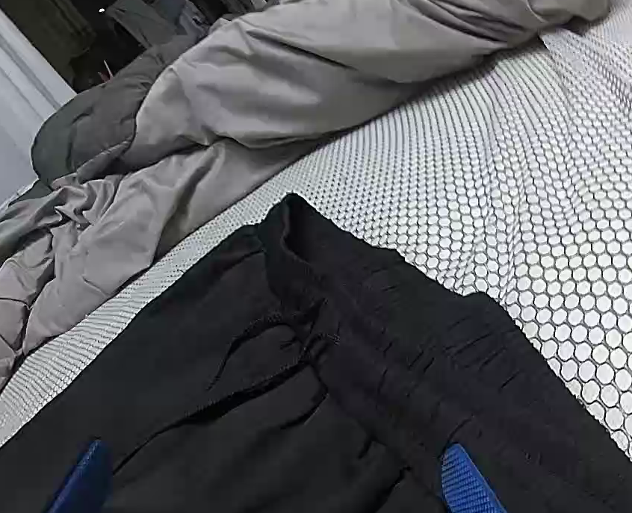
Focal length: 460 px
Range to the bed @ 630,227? I'd say 21.6 cm.
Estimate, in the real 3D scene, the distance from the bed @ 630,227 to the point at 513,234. The distance is about 8.0 cm.
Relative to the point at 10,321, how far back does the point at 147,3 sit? 263.0 cm, approximately.
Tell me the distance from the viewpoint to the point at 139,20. The camera is 327.5 cm from the point at 139,20.
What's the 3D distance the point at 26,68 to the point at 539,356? Roughly 193.8 cm in a straight line.
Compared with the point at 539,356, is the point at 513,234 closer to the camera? No
